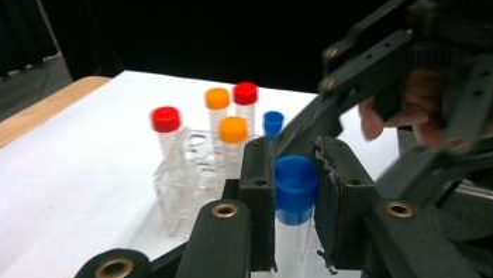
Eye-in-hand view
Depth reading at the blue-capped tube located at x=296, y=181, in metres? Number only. 0.095
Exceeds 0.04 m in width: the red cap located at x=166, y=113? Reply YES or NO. NO
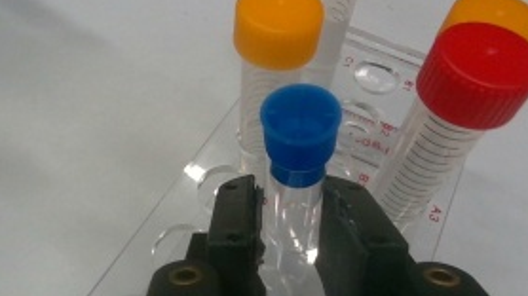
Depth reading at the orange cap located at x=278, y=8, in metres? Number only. 0.095
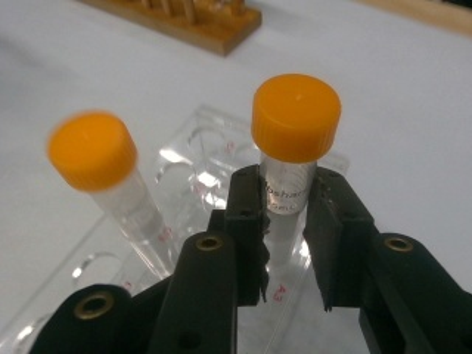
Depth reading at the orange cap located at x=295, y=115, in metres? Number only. 0.060
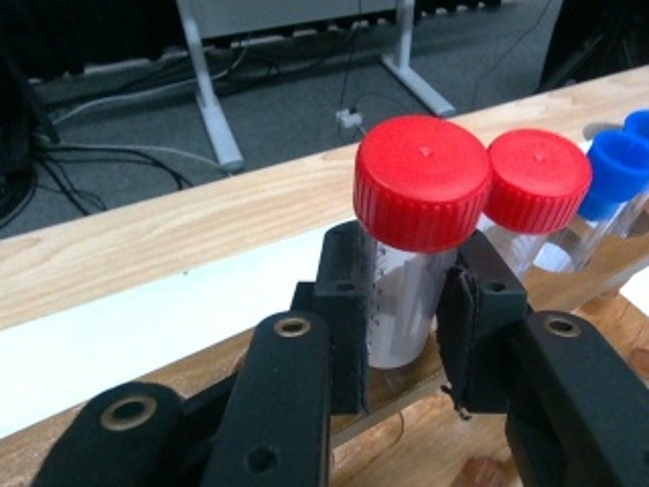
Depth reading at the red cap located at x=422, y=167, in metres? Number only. 0.062
